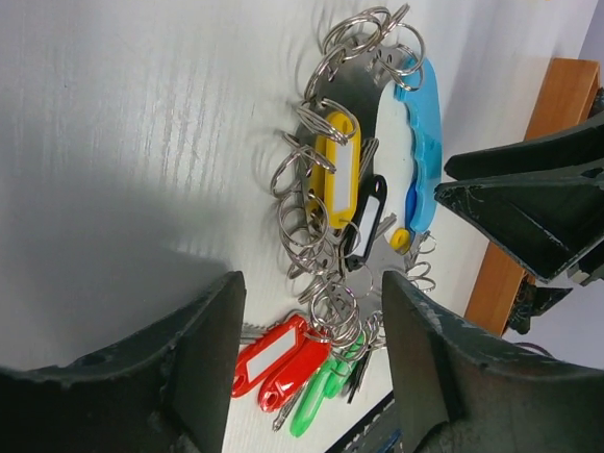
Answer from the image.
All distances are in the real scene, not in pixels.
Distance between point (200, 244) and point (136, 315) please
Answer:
Just about 2.8 cm.
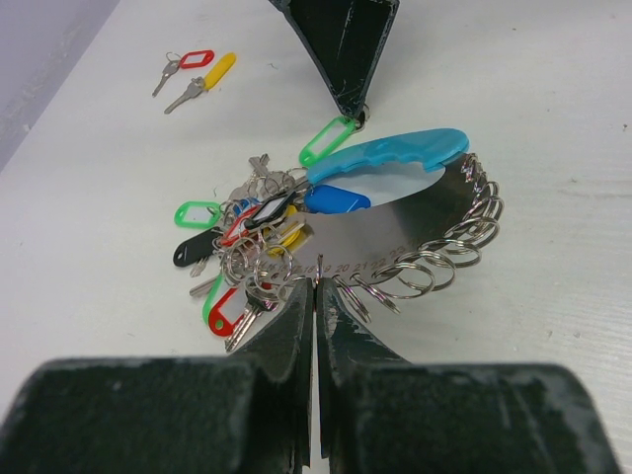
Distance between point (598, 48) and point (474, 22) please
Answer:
Just about 8.5 cm.
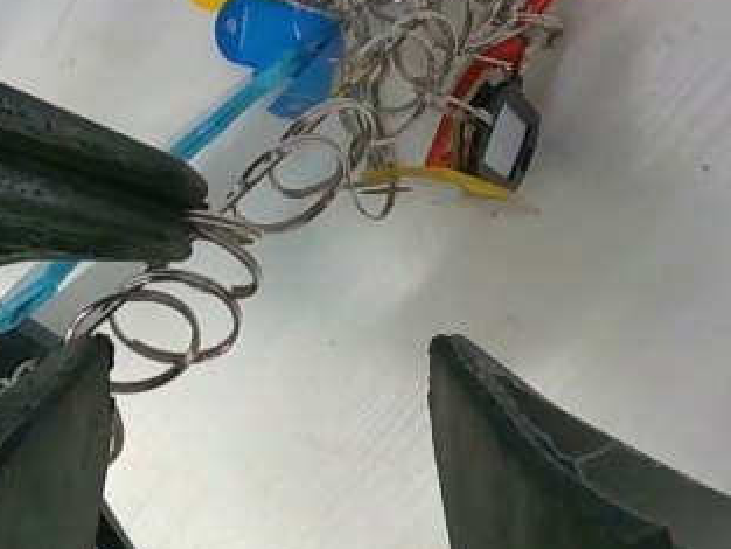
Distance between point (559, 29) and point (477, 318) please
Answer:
Just about 7.5 cm.
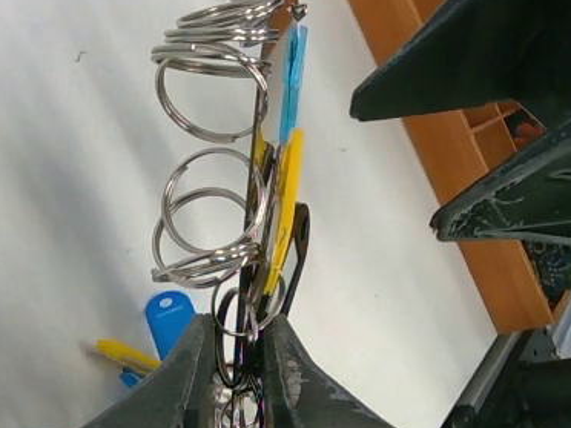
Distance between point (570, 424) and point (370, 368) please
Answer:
Just about 19.7 cm.
